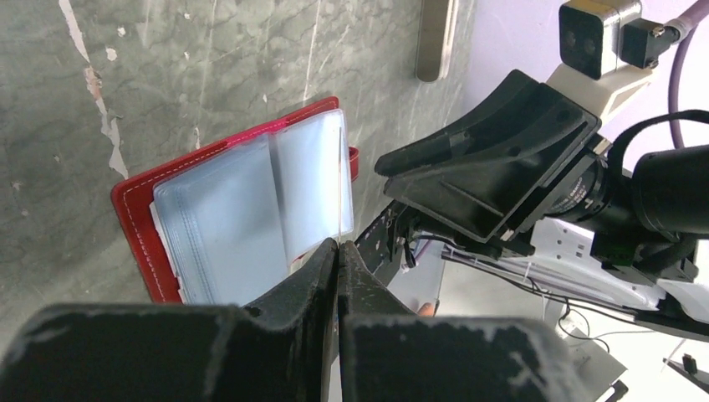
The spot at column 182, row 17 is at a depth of 14.4 cm.
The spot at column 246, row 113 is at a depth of 18.8 cm.
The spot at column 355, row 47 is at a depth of 26.8 cm.
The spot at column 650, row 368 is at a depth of 75.7 cm.
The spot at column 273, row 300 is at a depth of 8.5 cm.
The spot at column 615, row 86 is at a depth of 20.9 cm.
